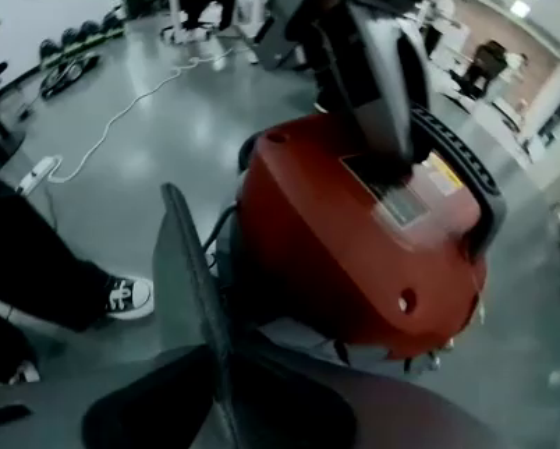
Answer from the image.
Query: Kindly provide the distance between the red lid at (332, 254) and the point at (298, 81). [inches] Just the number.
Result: 58.9
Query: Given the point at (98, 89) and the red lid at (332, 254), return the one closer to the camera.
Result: red lid at (332, 254)
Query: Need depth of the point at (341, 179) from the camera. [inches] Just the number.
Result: 5.0
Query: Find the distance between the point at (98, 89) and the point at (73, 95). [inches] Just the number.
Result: 10.3
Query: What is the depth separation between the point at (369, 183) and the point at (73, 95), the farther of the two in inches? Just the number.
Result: 33.3
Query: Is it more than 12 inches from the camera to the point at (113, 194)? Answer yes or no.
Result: yes
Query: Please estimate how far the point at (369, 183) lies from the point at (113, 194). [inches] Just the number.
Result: 30.9
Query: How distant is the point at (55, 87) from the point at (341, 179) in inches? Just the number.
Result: 91.7
